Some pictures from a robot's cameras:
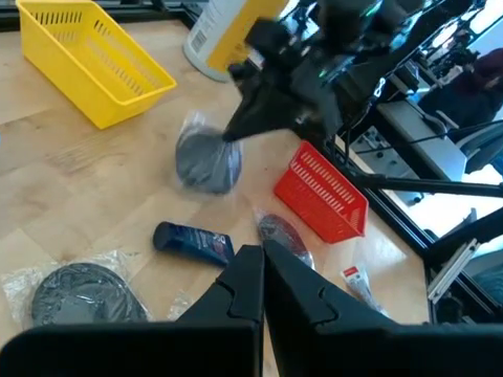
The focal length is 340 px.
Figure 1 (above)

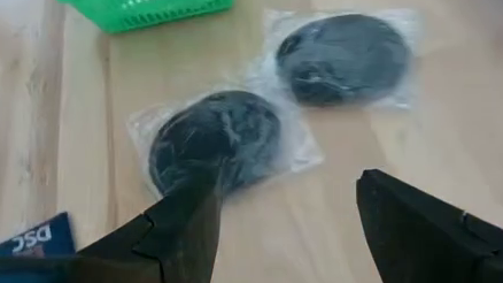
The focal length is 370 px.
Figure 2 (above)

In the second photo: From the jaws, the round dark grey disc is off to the right as seen in the photo.
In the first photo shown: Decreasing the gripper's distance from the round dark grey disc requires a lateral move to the left.
